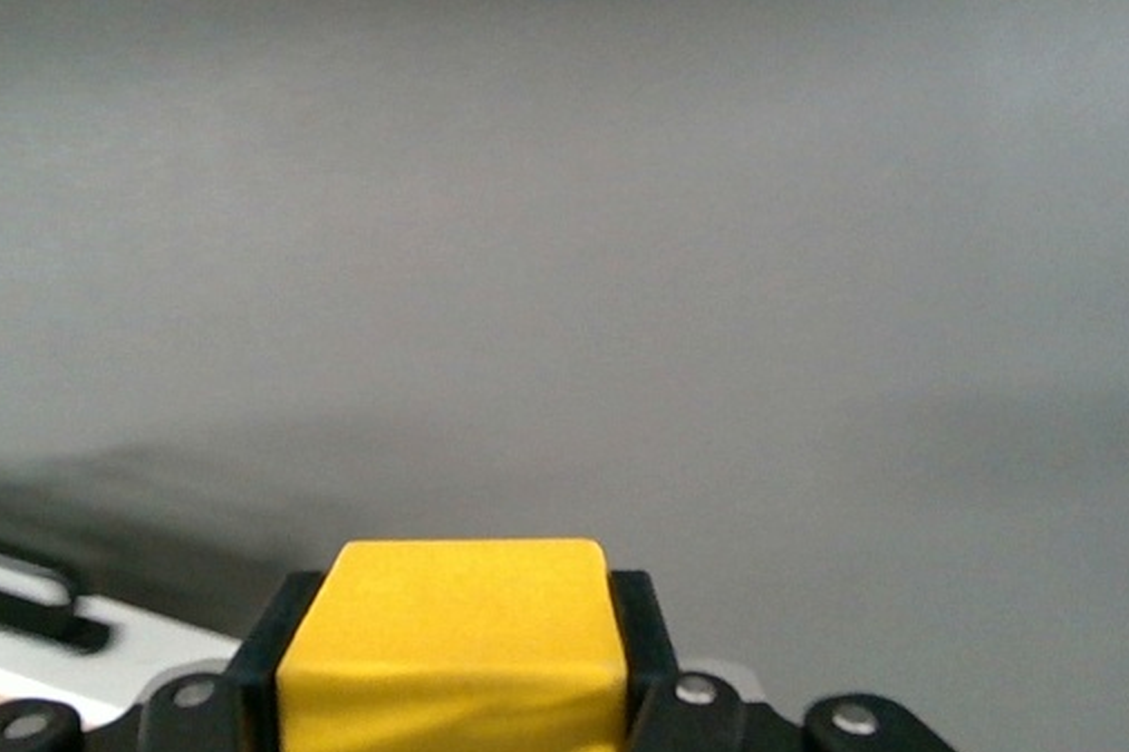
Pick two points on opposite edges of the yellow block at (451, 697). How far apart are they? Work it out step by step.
True size ≈ 4.5 cm
Edge pixels: (280, 697), (623, 697)
Size in the image = 623 - 280 = 343 px
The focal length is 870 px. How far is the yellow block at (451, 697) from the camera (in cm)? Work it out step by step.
Distance from the camera = focal length * true size / size in the image = 870 * 4.5 / 343 = 11.4 cm
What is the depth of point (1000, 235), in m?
0.477
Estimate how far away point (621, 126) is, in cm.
48.9
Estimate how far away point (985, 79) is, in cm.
46.4
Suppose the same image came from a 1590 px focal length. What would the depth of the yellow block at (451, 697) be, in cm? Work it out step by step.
Distance from the camera = focal length * true size / size in the image = 1590 * 4.5 / 343 = 20.9 cm
